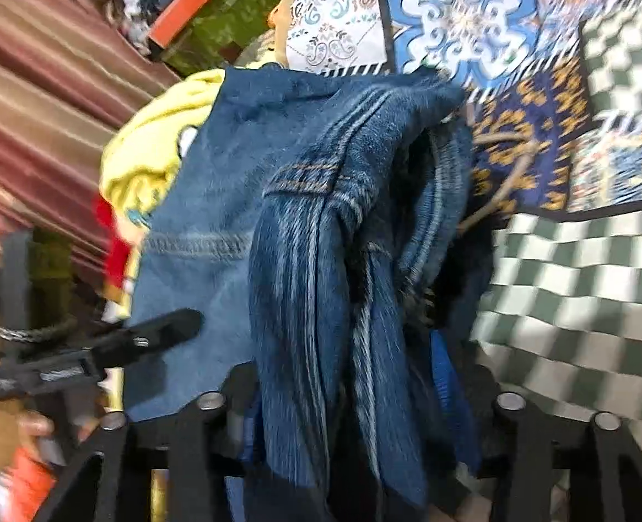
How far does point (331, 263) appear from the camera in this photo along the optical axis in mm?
92

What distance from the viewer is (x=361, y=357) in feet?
0.300

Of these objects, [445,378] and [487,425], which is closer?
[487,425]

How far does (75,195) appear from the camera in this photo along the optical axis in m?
1.204

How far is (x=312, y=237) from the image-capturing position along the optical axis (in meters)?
0.092

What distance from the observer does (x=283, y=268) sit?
0.093 m

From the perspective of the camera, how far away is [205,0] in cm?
91.2

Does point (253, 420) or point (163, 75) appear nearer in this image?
point (253, 420)

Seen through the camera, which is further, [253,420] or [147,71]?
[147,71]

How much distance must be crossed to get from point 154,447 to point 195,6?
1.338 meters

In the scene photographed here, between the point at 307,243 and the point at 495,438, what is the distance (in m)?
0.068

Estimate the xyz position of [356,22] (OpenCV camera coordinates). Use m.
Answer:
(0.022, -0.177, 0.208)

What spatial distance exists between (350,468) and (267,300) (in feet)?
0.170

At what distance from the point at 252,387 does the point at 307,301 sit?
0.028 m

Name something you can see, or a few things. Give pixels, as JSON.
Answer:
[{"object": "jeans", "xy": [334, 230]}]

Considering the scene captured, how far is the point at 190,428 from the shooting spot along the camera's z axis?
6.9 cm

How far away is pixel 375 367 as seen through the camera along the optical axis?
0.089 m

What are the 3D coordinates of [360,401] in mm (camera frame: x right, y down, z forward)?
(10, 38, 87)
